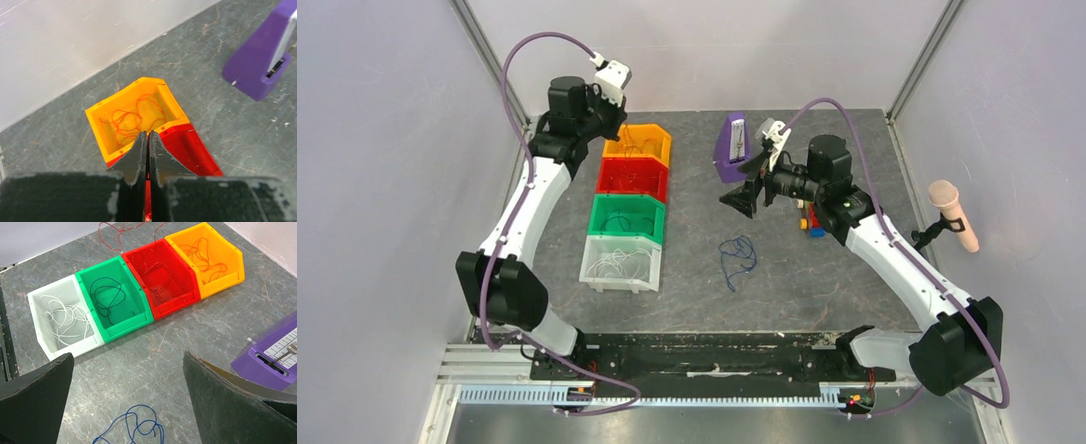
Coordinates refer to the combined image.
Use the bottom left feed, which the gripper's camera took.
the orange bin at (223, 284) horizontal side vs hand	right
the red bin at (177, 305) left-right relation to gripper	right
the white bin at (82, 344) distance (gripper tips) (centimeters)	30.0
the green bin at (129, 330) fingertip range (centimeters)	29.3
